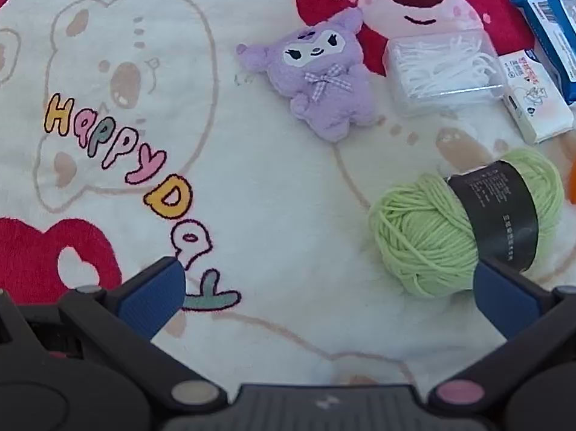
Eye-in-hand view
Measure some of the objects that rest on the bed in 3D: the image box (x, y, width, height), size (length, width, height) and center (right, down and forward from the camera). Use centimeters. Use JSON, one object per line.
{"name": "purple plush toy", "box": [236, 7, 140, 135], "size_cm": [10.2, 10.1, 2.9], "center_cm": [2.2, -10.2, 33.3]}
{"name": "clear plastic cotton swab box", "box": [384, 30, 121, 86], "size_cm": [9.1, 6.0, 2.5], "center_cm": [12.0, -10.8, 32.3]}

